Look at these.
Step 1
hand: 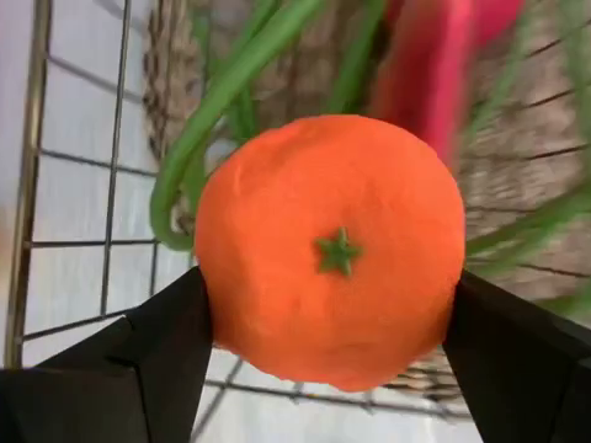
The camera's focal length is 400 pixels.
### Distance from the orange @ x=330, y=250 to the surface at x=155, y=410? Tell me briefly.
Estimated: 1.8 inches.

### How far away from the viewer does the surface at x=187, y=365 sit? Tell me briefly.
3.2 inches or so.

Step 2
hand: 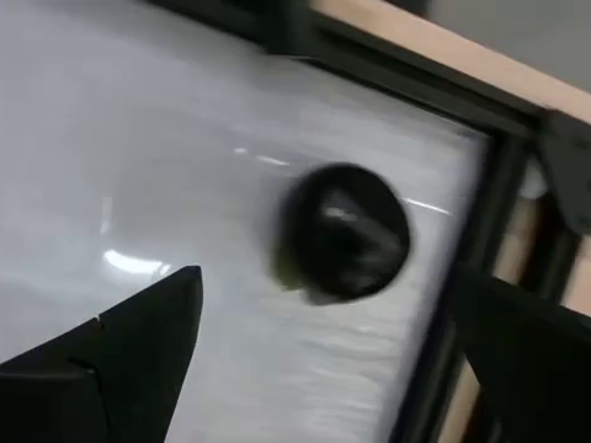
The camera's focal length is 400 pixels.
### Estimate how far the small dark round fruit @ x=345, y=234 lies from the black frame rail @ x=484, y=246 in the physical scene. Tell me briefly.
That's roughly 3.9 inches.

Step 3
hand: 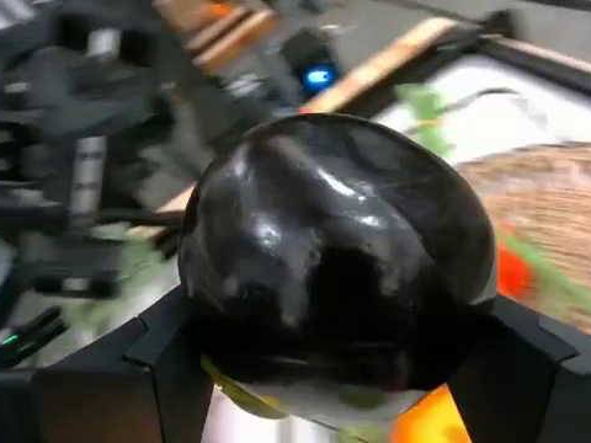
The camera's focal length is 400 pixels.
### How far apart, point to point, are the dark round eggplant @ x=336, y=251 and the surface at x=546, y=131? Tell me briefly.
The distance is about 17.9 inches.

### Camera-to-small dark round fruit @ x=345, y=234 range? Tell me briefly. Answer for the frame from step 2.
6.9 inches, roughly.

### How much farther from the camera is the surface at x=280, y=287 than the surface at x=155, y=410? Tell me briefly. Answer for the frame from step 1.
Around 0.8 inches, I think.

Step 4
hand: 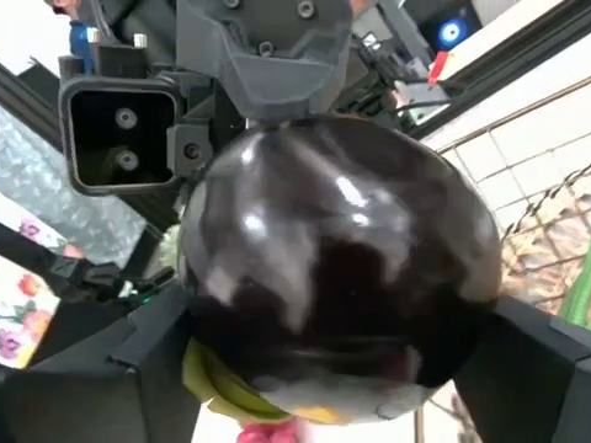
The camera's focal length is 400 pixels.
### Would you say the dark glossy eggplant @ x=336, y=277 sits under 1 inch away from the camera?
no

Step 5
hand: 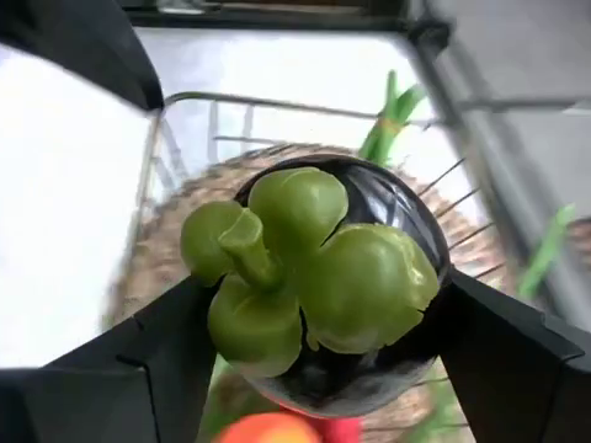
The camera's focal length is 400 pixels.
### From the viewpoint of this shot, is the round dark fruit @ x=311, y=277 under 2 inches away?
no

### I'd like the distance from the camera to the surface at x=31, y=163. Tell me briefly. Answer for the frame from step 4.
Roughly 116.5 inches.

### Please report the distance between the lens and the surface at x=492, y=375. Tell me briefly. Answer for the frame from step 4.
It's roughly 3.1 inches from the lens.

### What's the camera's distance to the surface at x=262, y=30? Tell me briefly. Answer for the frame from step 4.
About 5.2 inches from the camera.

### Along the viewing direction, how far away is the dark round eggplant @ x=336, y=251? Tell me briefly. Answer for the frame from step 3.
Approximately 2.5 inches.

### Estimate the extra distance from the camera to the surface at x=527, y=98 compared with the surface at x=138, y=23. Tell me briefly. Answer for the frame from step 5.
The surface at x=527, y=98 sits 56.3 inches further back.

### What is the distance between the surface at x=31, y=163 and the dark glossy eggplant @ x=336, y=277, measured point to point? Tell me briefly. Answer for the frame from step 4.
Close to 139.0 inches.

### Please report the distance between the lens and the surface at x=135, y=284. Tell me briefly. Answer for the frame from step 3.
About 21.2 inches from the camera.

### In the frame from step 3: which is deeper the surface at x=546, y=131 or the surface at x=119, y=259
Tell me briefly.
The surface at x=546, y=131 is deeper.

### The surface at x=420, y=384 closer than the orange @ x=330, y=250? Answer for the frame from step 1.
no

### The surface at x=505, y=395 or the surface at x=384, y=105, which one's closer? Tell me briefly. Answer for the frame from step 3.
The surface at x=505, y=395 sits closer.

